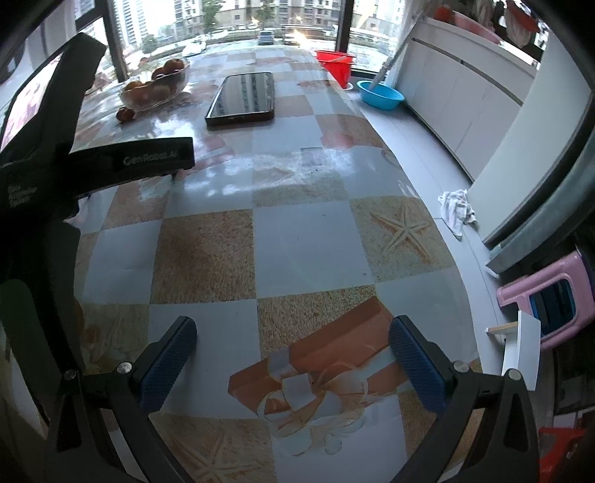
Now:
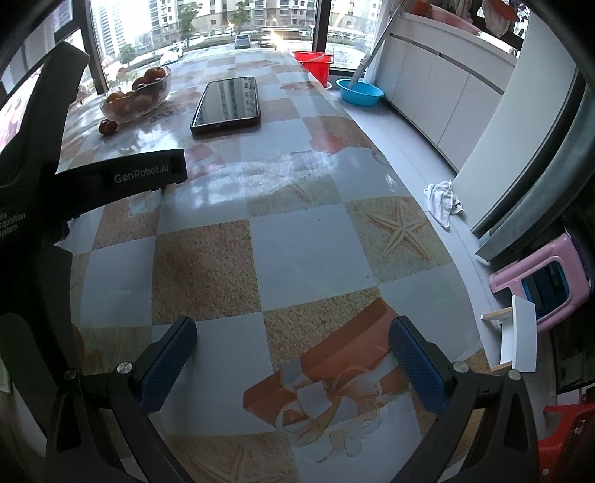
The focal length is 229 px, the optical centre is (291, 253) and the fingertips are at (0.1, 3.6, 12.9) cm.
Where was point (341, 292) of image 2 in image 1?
[337, 287]
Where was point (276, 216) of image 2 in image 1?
[280, 208]
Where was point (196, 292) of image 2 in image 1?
[195, 275]
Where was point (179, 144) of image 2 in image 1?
[193, 134]
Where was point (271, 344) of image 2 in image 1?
[262, 331]
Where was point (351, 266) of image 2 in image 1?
[350, 264]
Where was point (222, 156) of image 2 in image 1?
[233, 148]
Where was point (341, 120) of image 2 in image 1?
[355, 119]
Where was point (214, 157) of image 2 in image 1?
[225, 148]
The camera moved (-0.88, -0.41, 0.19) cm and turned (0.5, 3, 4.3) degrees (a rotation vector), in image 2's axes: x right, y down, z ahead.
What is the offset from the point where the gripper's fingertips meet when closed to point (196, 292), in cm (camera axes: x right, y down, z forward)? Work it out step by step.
Same point in image 1: (195, 275)
Lens distortion: small
Corrected for the turn = (195, 275) rotated by (-0.5, -3, -4.3) degrees = (183, 285)
Disparity in x = 183 - 196 = -13 px
Pixels from centre = 183 - 291 = -108 px
Depth = (focal length * move right - pixels from centre * move ahead) / disparity = (229 * (-0.88) - (-108) * 0.19) / (-13) = (-201.52 - (-20.52)) / (-13) = -181 / (-13) = 13.9 cm
Right of the camera ≈ -6.2 cm
Down from the camera ≈ 2.5 cm
From the fingertips = (right, down, depth) - fingertips = (-6.2, 2.5, 13.9) - (0.1, 3.6, 12.9) = (-6.3, -1.1, 1.0) cm
Would closing now pinch that exact spot? no
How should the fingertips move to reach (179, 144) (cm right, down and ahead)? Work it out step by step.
Same point in image 1: (193, 134)
Lens distortion: too large to triangulate
Depth ≈ 21.4 cm
Right of the camera ≈ -12.6 cm
Down from the camera ≈ -12.3 cm
From the fingertips = (right, down, depth) - fingertips = (-12.6, -12.3, 21.4) - (0.1, 3.6, 12.9) = (-12.7, -15.9, 8.5) cm
Would closing now pinch that exact spot? no
